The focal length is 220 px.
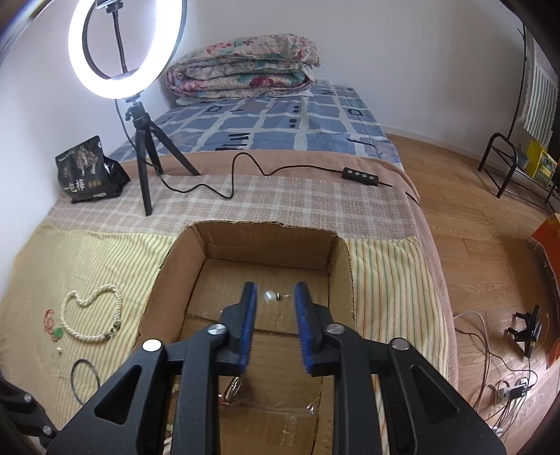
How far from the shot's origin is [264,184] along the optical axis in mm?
365

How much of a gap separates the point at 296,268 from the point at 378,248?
112mm

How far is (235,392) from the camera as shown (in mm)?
143

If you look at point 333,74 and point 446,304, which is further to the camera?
point 333,74

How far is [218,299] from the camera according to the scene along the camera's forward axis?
0.222 m

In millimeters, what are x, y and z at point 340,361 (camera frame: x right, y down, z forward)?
(22, 44, 61)

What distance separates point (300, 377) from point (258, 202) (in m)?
0.254

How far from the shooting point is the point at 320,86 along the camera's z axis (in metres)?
1.054

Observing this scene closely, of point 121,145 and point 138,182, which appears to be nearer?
point 138,182

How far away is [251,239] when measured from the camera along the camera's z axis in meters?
0.229

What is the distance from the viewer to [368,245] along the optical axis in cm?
26.1

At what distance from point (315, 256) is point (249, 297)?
0.137 meters

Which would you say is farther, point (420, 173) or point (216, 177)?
point (420, 173)

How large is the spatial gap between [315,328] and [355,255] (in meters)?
0.193

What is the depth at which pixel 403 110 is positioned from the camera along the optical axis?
3.708 feet

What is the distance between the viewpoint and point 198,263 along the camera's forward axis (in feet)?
0.795

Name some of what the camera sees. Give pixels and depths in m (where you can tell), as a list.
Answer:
- white pearl necklace (92, 315)
- open cardboard box (266, 242): 0.227 m
- black bag (88, 172)
- black ring (84, 380)
- tripod (140, 147): 0.296 m
- red-cord green pendant (56, 331)

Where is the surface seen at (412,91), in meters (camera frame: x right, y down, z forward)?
(0.928, -0.954, 1.001)
